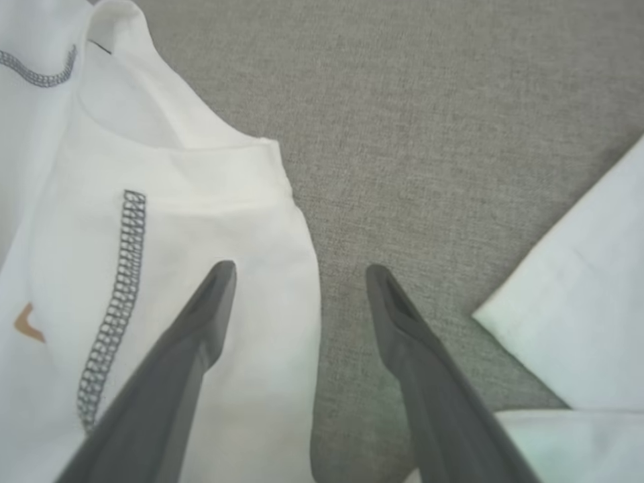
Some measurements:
How far off is point 323,224 from whoever took this picture in inches? Return JSON. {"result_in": 4.9}
Find the distance between point 292,123 and the camera. [inches] Return JSON. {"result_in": 5.6}
Could you figure out which of point 401,236 and point 1,16 is farther away? Return JSON. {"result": "point 1,16"}
In this image, is point 634,233 over 3 inches away from the camera? Return JSON. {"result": true}
Please report the distance between the lens and point 581,78. [inches] Return JSON. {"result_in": 5.6}
